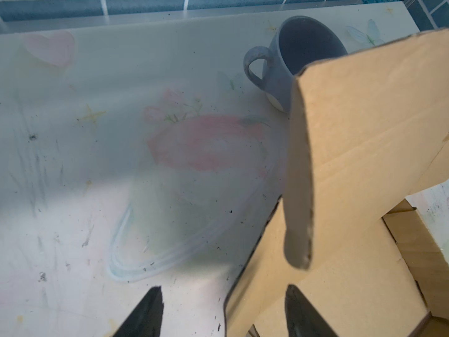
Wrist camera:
The gap from the gripper tips to the box seen at <408, 86> is around 4 inches.
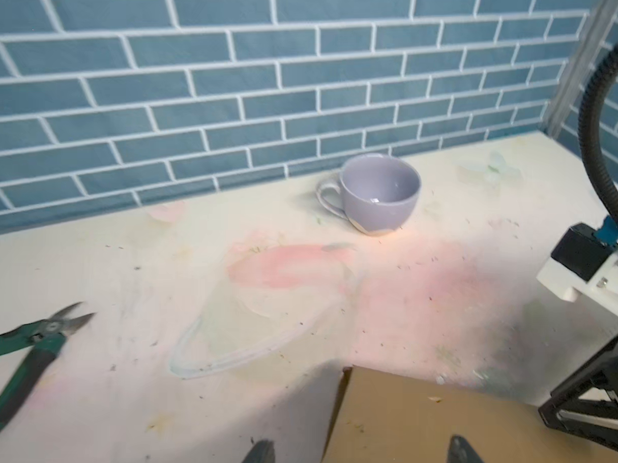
The gap from the gripper tips to the pliers is around 17 inches.
